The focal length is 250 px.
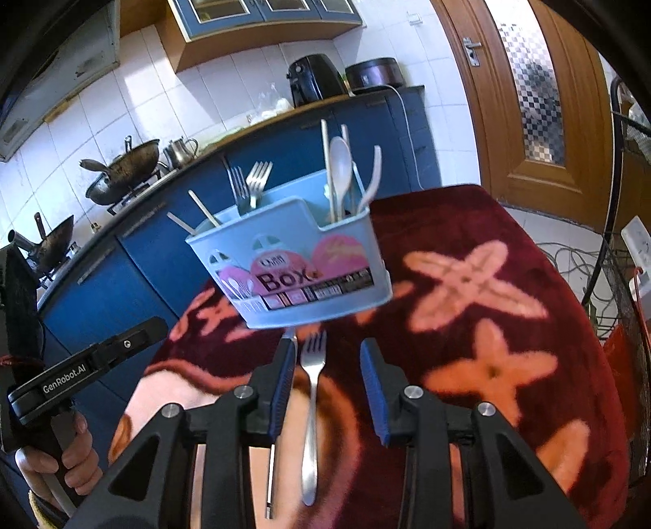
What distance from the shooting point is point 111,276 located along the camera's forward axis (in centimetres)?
49.2

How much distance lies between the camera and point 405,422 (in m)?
0.069

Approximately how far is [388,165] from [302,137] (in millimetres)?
492

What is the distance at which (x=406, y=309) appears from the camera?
0.785 ft

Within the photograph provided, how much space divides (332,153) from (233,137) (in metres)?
0.541

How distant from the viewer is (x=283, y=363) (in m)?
0.098

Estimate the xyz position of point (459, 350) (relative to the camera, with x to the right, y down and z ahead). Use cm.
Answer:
(10.9, 5.6, 17.9)

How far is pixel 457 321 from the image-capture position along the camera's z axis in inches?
7.97

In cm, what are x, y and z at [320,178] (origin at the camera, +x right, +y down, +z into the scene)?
(-0.6, -10.6, 24.0)

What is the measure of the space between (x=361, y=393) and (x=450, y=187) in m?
0.418

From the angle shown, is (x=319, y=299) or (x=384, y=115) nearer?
(x=319, y=299)

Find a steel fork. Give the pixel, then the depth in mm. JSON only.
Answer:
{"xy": [312, 407], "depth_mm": 190}

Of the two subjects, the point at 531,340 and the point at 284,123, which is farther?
the point at 284,123

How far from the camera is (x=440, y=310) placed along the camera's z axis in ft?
0.728

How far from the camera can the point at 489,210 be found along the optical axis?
318 millimetres

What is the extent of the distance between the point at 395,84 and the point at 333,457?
4.981ft

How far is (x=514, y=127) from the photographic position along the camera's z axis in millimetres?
839

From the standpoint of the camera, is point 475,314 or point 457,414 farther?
point 475,314
